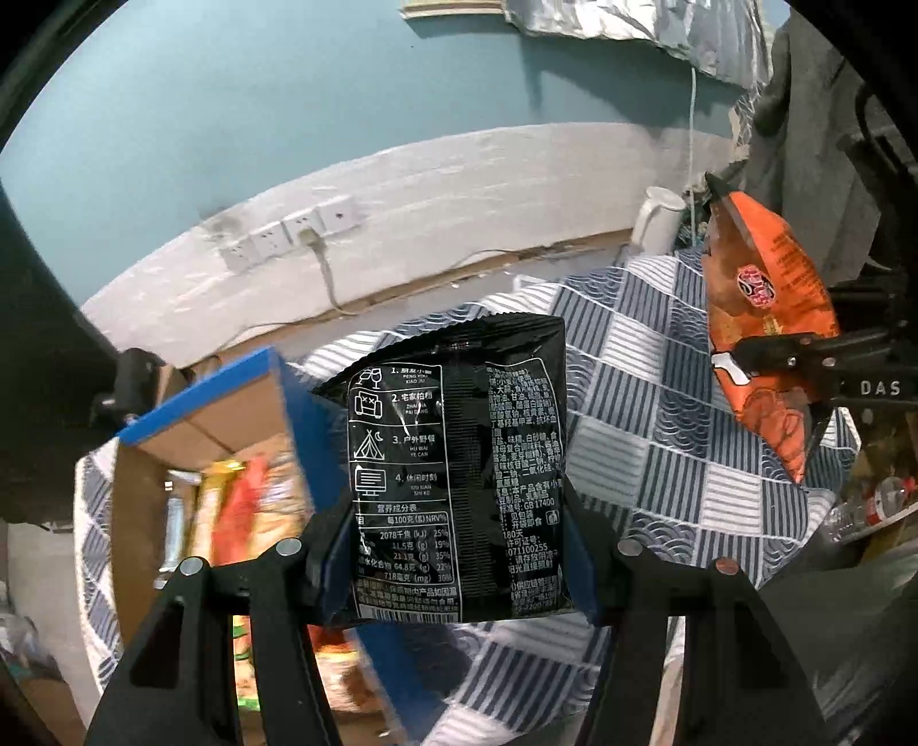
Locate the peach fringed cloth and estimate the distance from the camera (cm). There isn't a peach fringed cloth in this view.
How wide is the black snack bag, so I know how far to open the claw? Approximately 6 cm.
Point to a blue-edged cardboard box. [213, 419]
